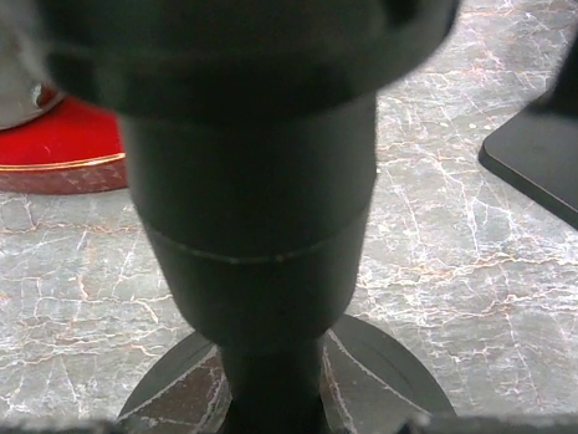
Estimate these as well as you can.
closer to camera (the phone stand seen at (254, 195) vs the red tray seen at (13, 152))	the phone stand
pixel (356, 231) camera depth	2.5 inches
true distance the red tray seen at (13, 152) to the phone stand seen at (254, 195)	9.5 inches
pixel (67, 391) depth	6.9 inches
